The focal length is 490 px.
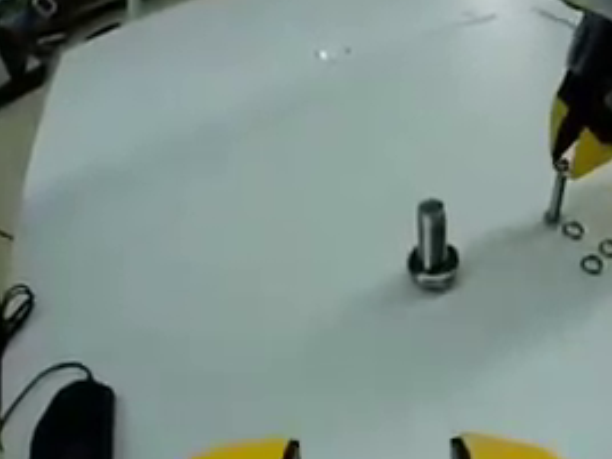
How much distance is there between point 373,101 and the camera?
53.3cm

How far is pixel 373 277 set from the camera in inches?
13.92

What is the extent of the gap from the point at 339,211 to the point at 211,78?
36.7 centimetres

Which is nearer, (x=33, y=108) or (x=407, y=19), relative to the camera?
(x=407, y=19)

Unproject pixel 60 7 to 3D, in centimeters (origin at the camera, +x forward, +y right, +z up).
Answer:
(391.7, -244.9, 210.8)

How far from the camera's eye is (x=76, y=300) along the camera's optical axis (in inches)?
15.77

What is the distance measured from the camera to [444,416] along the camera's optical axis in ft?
0.873

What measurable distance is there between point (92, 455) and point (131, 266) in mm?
185

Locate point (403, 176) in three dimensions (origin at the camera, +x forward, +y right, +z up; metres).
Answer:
(0.428, 0.087, 0.047)

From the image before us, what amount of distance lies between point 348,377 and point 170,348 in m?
0.136

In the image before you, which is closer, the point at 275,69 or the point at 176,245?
the point at 176,245

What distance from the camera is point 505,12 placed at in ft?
2.235

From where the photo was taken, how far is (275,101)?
0.577 m

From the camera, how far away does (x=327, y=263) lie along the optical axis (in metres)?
0.373

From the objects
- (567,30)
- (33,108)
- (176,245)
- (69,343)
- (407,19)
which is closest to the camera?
(69,343)

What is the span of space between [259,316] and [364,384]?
0.097 m

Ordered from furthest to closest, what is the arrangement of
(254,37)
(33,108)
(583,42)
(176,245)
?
(33,108) → (254,37) → (176,245) → (583,42)

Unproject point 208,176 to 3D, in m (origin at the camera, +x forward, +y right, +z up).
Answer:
(0.488, -0.100, 0.053)

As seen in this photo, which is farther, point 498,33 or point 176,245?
point 498,33

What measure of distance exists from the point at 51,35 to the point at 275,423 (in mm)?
4442

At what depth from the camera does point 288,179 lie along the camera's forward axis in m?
0.458

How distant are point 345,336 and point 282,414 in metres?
0.069

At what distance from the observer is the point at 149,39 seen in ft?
2.902
